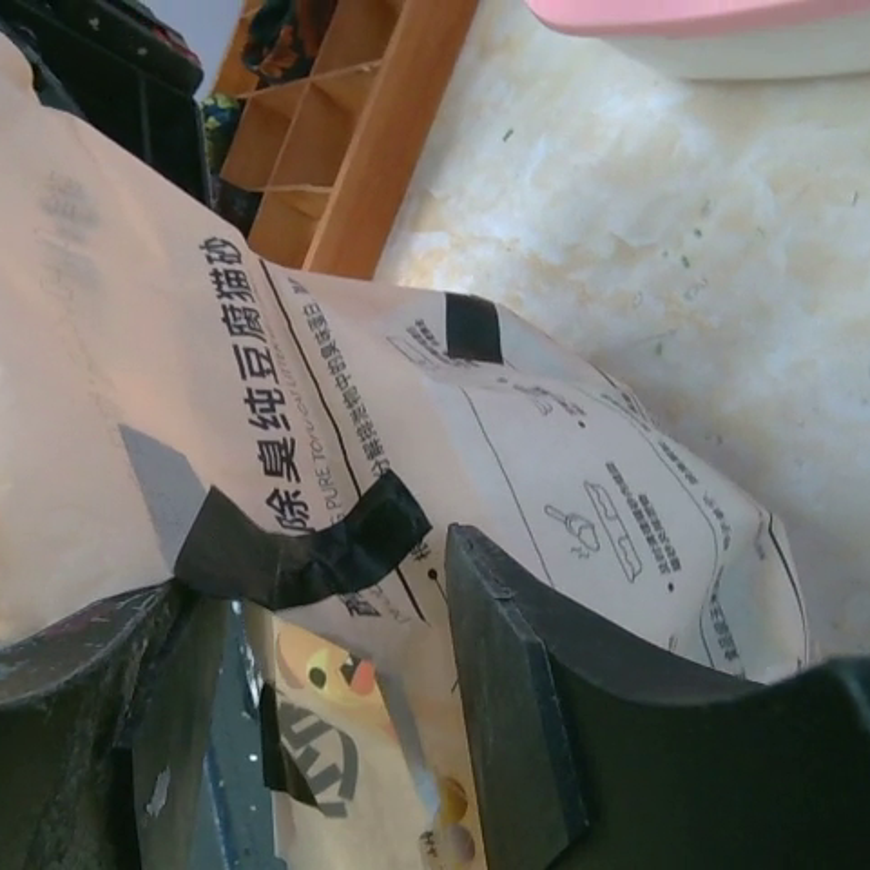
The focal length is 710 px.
What depth does the camera see the paper bag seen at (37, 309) at in inches? Roughly is fine. Digits only. Answer: 5
Test item: indicate whether the paper bag is located left or right of the gripper. Answer: left
